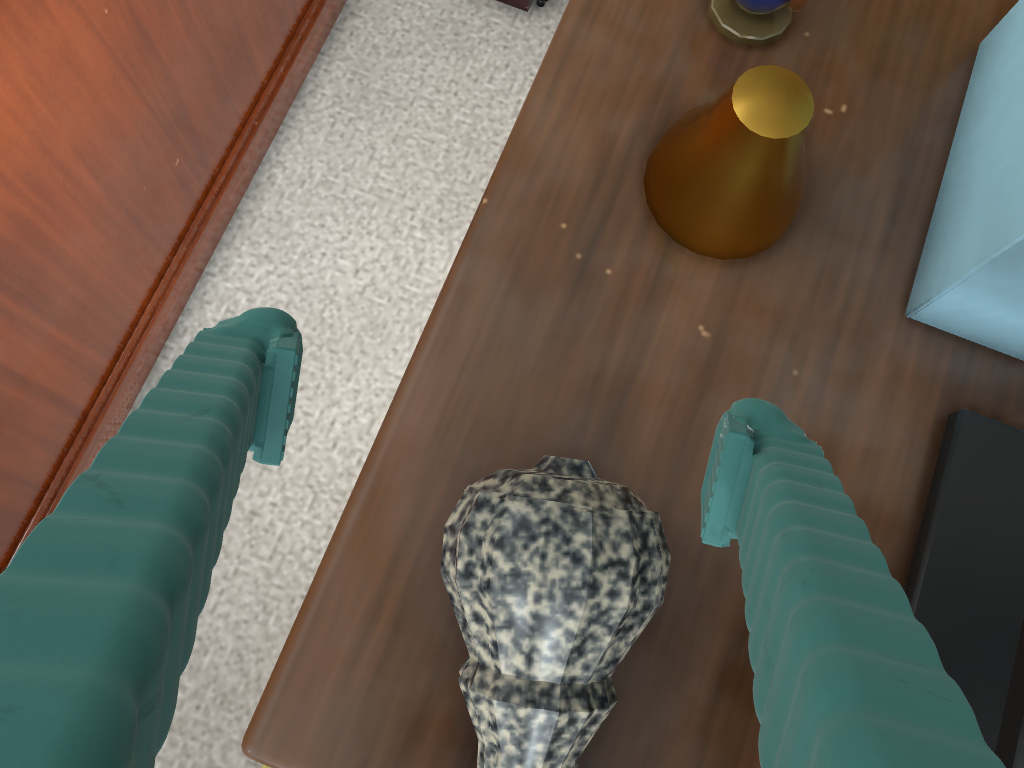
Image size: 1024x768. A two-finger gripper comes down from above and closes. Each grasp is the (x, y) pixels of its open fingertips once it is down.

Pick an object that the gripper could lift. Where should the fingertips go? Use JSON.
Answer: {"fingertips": [[688, 102], [816, 140]]}

